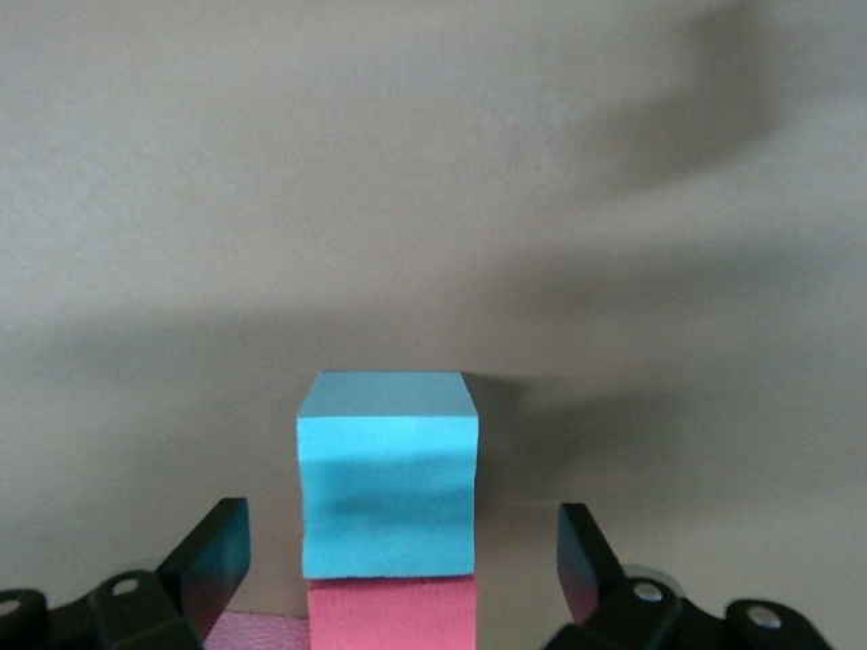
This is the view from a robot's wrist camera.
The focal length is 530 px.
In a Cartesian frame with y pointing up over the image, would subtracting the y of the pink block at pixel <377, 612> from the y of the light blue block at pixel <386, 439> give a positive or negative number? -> positive
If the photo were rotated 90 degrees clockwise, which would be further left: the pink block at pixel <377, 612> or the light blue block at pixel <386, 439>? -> the pink block
